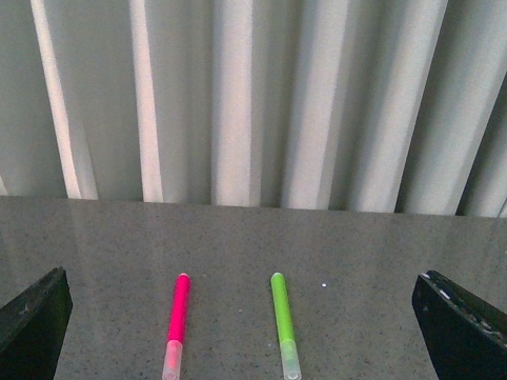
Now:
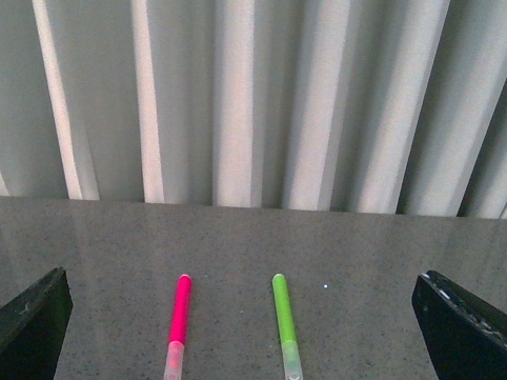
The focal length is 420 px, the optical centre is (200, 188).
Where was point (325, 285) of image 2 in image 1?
[324, 284]
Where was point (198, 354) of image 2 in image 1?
[196, 353]
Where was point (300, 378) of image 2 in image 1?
[298, 377]
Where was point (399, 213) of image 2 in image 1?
[397, 211]
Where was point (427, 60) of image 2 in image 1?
[425, 58]
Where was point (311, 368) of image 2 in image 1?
[310, 367]
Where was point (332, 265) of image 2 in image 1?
[331, 264]
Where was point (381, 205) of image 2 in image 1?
[380, 204]
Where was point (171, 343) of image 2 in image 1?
[170, 342]
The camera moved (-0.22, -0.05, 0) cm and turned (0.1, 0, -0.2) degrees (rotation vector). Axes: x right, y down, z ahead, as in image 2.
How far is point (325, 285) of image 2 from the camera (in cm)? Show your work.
In image 1: (324, 284)
Lens distortion: small
Without the rotation = (324, 284) rotated by (-0.1, 0, 0.2) degrees = (324, 285)
Parallax in x = 324 - 325 = -1 px, too small to triangulate
Depth by eye ≈ 49.1 cm
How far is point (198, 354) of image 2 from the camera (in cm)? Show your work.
In image 1: (196, 353)
Lens distortion: small
Without the rotation = (196, 353) rotated by (-0.1, 0, 0.2) degrees = (195, 354)
Parallax in x = 195 - 198 = -3 px, too small to triangulate
Depth by eye ≈ 40.6 cm
